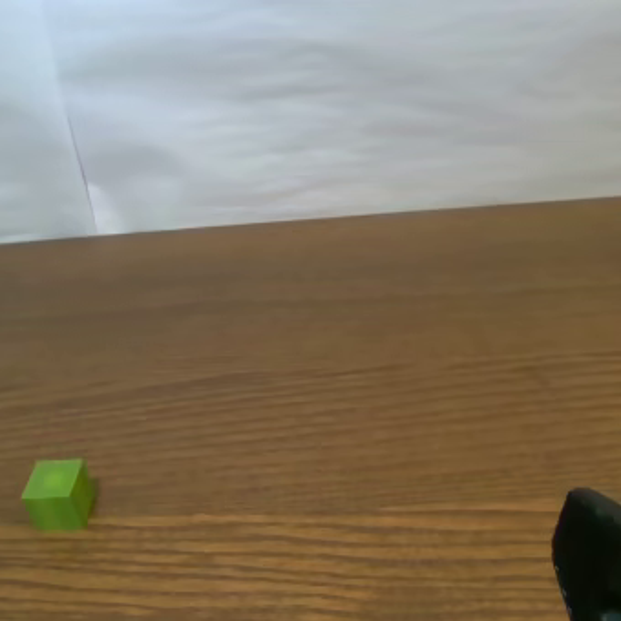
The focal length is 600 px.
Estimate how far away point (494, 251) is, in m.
0.53
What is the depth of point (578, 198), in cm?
60.8
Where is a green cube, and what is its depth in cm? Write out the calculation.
Location: (59, 494)
Edge pixels: (22, 494), (94, 494)
Size in the image = 94 - 22 = 72 px
True size ≈ 3.6 cm
Depth = focal length · true size / size in the image = 600 · 3.6 / 72 = 30.0 cm
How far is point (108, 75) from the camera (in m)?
0.56
